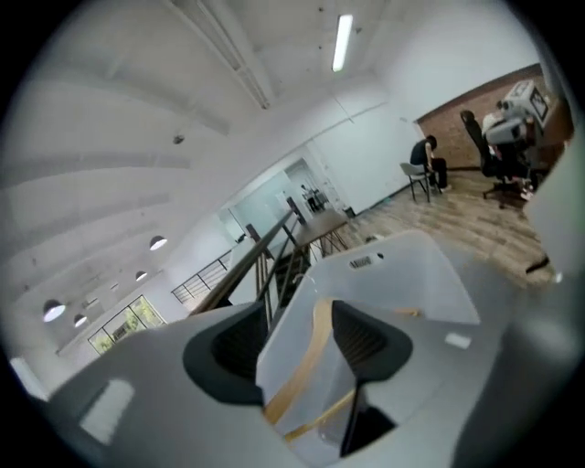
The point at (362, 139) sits 287 cm from the camera.
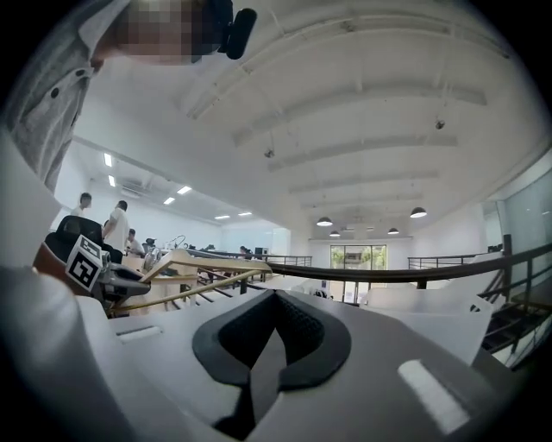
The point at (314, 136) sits 281 cm from the camera.
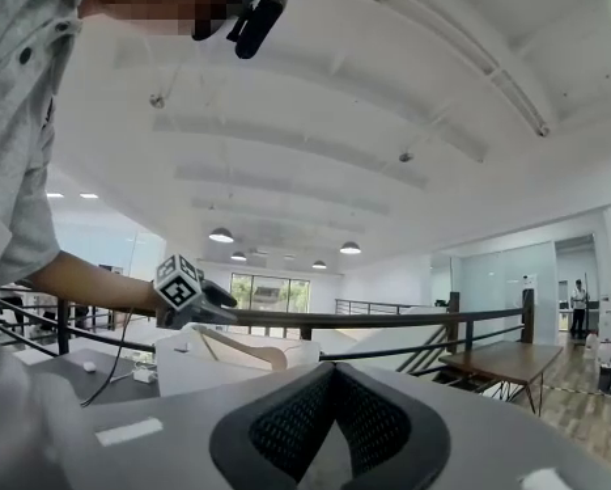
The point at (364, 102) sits 258 cm from the camera.
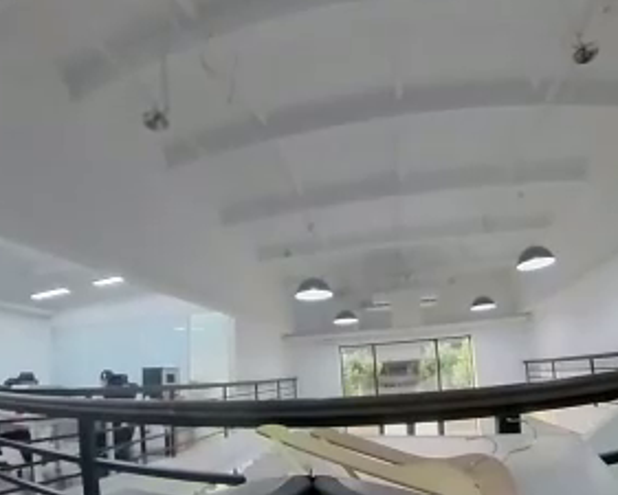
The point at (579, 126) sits 348 cm from the camera.
